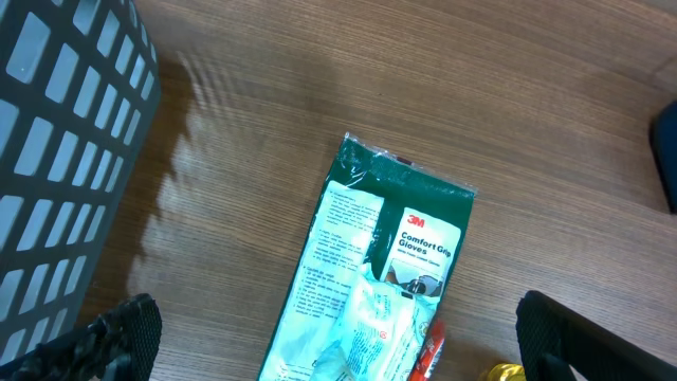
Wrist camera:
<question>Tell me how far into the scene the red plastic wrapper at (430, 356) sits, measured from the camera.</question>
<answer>27.2 centimeters.</answer>
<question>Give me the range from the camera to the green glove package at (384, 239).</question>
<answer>29.8 centimeters.</answer>
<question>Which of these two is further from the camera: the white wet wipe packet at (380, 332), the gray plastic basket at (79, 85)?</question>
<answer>The white wet wipe packet.</answer>
